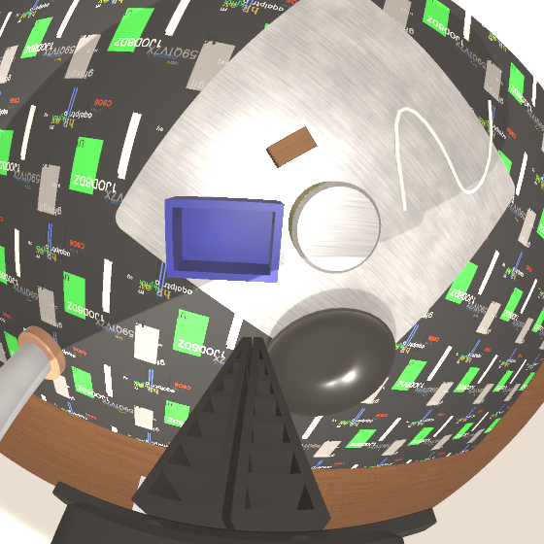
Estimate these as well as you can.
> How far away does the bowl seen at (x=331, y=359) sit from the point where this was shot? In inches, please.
approximately 12.5 inches
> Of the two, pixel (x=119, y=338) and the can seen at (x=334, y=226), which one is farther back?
pixel (x=119, y=338)
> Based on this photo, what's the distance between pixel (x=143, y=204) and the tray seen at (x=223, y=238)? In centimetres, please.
approximately 9.1 centimetres
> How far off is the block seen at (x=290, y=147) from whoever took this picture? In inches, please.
approximately 8.2 inches
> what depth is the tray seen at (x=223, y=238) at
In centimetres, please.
approximately 25.7 centimetres
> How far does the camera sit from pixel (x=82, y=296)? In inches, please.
approximately 10.7 inches
